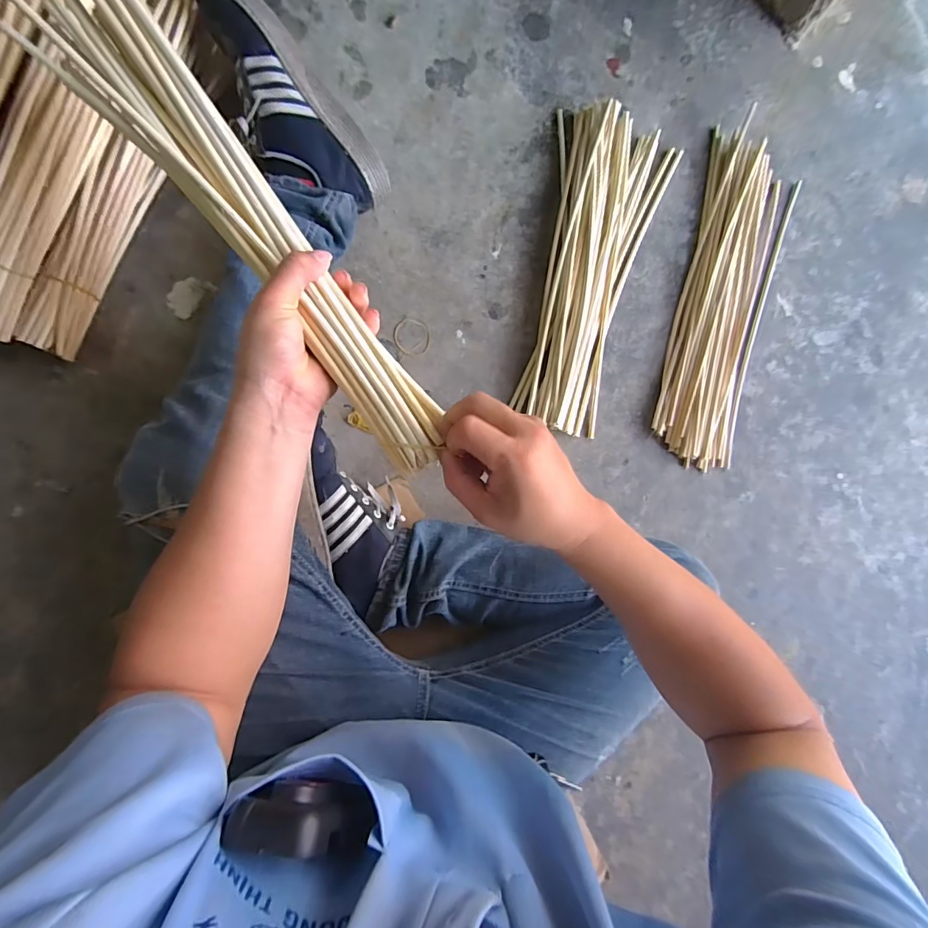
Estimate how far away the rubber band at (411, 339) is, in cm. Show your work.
Opposite edges: (411, 316), (411, 357)
Actual size: about 5.4 cm
Apparent size = 357 - 316 = 41 px
Focal length: about 460 px
Depth = focal length * actual size / apparent size = 460 * 5.4 / 41 = 60.6 cm
